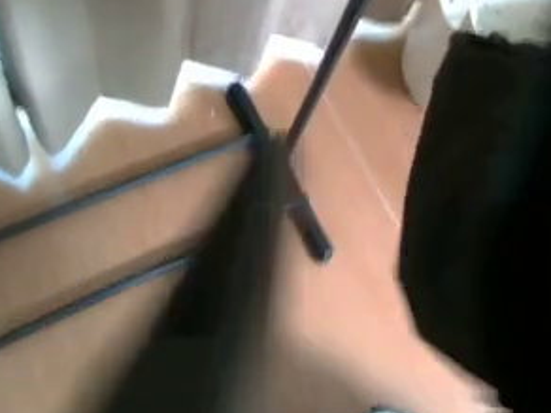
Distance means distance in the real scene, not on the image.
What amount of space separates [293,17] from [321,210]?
0.37 meters

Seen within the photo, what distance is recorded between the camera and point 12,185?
1.12m

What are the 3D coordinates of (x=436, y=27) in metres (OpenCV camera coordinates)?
(0.310, -0.348, 1.140)

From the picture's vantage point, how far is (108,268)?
1.09m

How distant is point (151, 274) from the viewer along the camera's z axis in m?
1.10

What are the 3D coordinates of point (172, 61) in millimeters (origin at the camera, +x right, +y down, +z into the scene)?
(-173, -251, 1080)

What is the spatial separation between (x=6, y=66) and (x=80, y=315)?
0.41m

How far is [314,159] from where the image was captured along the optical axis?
123.3cm

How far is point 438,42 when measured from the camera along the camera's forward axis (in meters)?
1.15

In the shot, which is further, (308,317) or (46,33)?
(308,317)

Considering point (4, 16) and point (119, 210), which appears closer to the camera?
point (4, 16)

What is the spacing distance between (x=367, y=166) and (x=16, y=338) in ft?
2.25

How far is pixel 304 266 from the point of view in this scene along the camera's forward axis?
1148 mm

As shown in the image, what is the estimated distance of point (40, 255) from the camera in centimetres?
108.7

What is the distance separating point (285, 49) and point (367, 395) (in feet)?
2.33

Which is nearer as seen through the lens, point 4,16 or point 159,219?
point 4,16

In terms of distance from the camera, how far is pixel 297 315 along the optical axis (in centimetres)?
111.6

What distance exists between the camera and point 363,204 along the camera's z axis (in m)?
1.21

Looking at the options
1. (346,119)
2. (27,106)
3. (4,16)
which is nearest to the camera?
(4,16)

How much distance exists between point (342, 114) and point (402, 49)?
0.763ft

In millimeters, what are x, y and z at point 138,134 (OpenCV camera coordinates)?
(-250, -136, 1190)

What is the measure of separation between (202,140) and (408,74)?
0.46 metres

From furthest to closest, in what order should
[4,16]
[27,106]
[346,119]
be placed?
[346,119] > [27,106] > [4,16]
